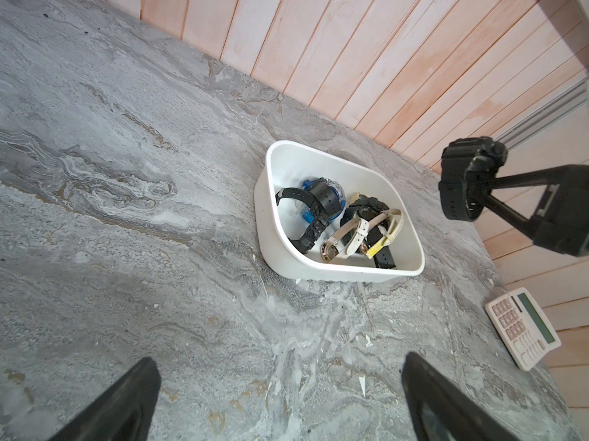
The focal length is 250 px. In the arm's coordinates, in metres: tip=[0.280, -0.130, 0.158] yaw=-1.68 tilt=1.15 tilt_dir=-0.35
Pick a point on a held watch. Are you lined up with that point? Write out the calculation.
Held watch: at (469, 179)
Spot straight below the gripper: (193, 390)
Error right in the image ≈ 0.191 m
Error up in the image ≈ 0.158 m
Image right, in the arm's axes = (cos(yaw), sin(yaw)) = (cos(-1.68), sin(-1.68)) = (-0.109, -0.994)
Image up, in the arm's axes = (-sin(yaw), cos(yaw)) = (0.994, -0.109)
Move = error right * image right + error up * image up = 0.191 * (-0.109, -0.994) + 0.158 * (0.994, -0.109) = (0.136, -0.207) m
Goal = tip + move = (0.280, -0.130) + (0.136, -0.207) = (0.416, -0.337) m
Distance to move = sqrt(0.136^2 + (-0.207)^2) = 0.248 m
Lined up (within 0.02 m)? 0.248 >= 0.02, so no
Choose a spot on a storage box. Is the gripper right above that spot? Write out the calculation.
Storage box: at (315, 269)
Spot straight below the gripper: (193, 390)
Error right in the image ≈ 0.084 m
Error up in the image ≈ 0.094 m
Image right, in the arm's axes = (cos(yaw), sin(yaw)) = (cos(-1.68), sin(-1.68)) = (-0.109, -0.994)
Image up, in the arm's axes = (-sin(yaw), cos(yaw)) = (0.994, -0.109)
Move = error right * image right + error up * image up = 0.084 * (-0.109, -0.994) + 0.094 * (0.994, -0.109) = (0.084, -0.094) m
Goal = tip + move = (0.280, -0.130) + (0.084, -0.094) = (0.364, -0.224) m
Distance to move = sqrt(0.084^2 + (-0.094)^2) = 0.126 m
Lined up (within 0.02 m)? 0.126 >= 0.02, so no
